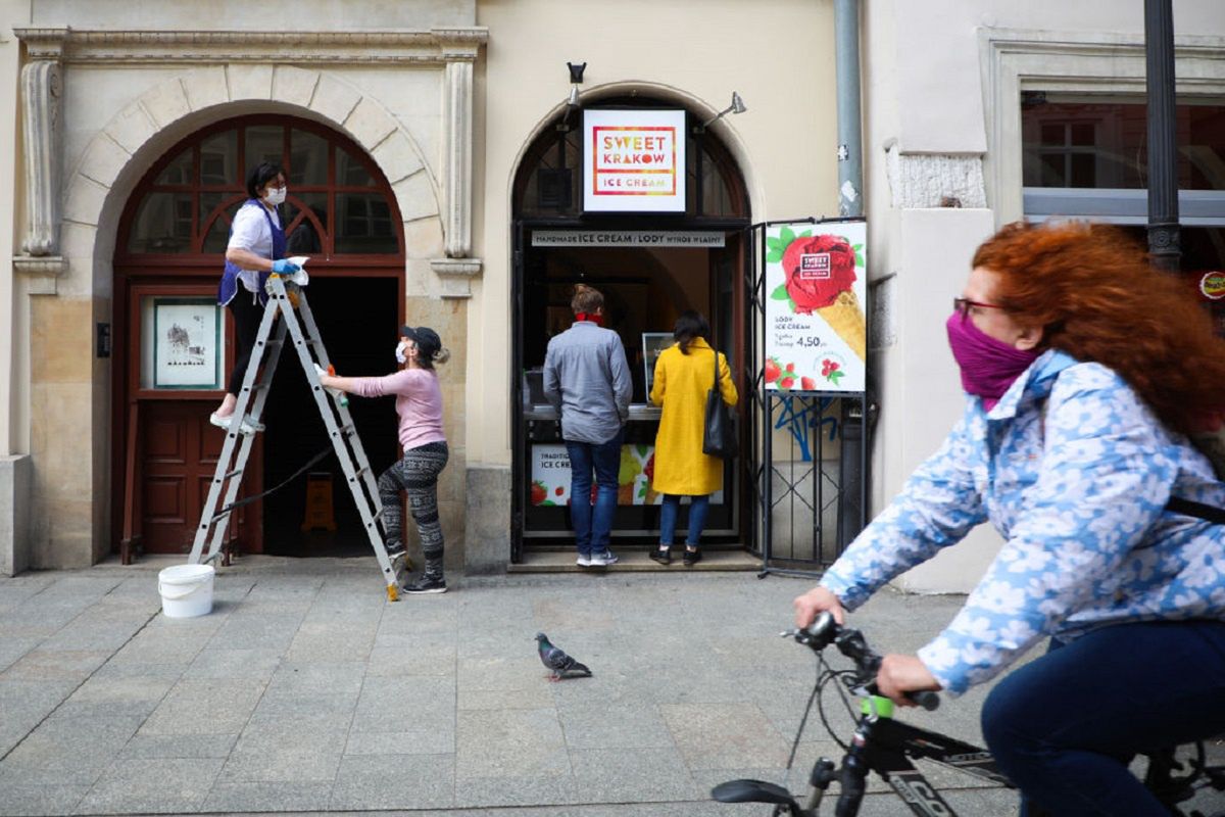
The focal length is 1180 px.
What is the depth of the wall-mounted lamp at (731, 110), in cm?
839.5
